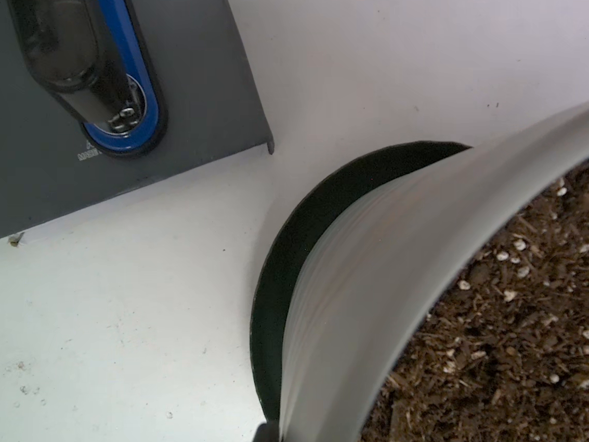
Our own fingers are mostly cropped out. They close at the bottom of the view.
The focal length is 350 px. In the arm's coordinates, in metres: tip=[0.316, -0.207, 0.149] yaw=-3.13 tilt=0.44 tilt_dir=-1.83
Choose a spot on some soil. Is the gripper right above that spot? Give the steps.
Soil: at (582, 384)
Spot straight below the gripper: (300, 440)
Gap right in the picture ≈ 0.141 m
Gap up in the picture ≈ -0.017 m, ignoring height (the point only appears above the landing spot because of the viewpoint)
Picture right, in the arm's axes = (cos(yaw), sin(yaw)) = (cos(-3.13), sin(-3.13)) = (-1.000, -0.012)
Picture up, in the arm's axes = (-sin(yaw), cos(yaw)) = (0.012, -1.000)
Move = gap right × picture right + gap up × picture up = 0.141 × (-1.000, -0.012) + (-0.017) × (0.012, -1.000) = (-0.141, 0.015) m
Target = tip + move = (0.316, -0.207) + (-0.141, 0.015) = (0.175, -0.192) m
Distance to move = √((-0.141)² + 0.015²) = 0.142 m
Lined up (within 0.02 m)? 0.142 ≥ 0.02, so no
